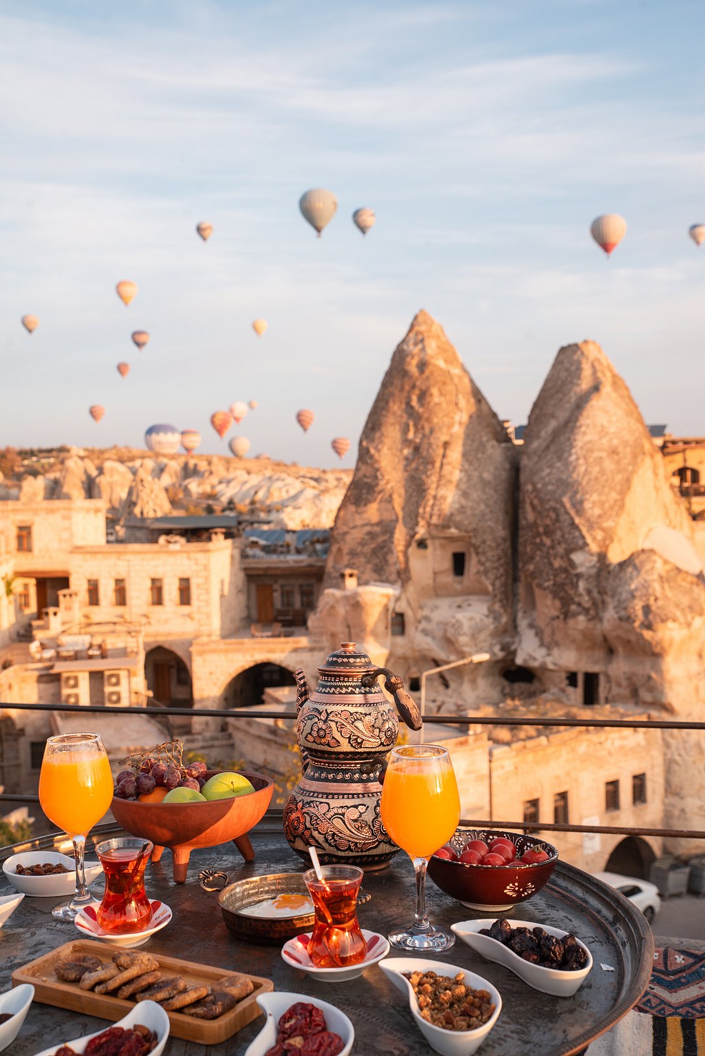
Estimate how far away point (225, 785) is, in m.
2.443
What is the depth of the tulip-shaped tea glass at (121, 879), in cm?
210.5
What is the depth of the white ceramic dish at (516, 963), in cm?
186.6
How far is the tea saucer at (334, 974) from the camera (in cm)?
189.8
